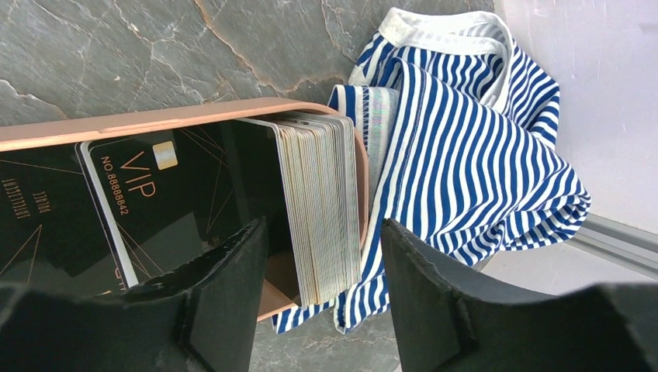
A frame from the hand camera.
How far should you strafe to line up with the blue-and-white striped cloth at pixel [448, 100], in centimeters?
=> right 7.3
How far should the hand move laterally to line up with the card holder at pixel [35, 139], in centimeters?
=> left 8.5
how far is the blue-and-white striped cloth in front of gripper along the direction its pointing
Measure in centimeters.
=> 8.1
